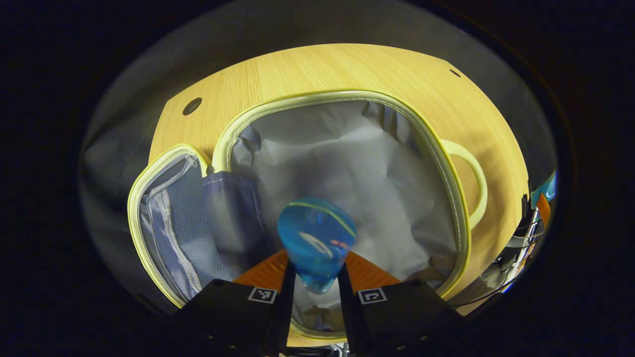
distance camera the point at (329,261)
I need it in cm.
7.6 cm.

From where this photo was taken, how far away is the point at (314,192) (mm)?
208 mm.

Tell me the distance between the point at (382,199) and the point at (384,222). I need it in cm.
3.7 cm.

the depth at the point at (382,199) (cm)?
20.7 cm.

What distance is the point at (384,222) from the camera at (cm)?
19.6 cm.

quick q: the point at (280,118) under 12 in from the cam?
Yes.

